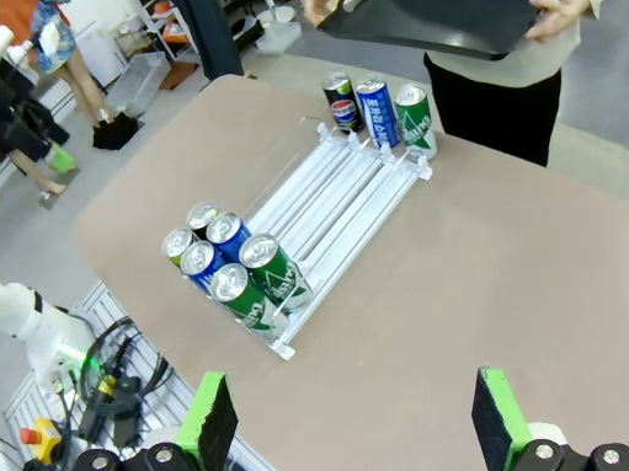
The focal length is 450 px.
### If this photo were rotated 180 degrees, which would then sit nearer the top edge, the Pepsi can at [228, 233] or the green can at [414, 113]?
The Pepsi can.

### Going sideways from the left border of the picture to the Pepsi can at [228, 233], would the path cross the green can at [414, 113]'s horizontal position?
No.

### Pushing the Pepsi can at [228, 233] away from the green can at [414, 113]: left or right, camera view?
Left.

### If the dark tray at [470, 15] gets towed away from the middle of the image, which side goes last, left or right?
Left.

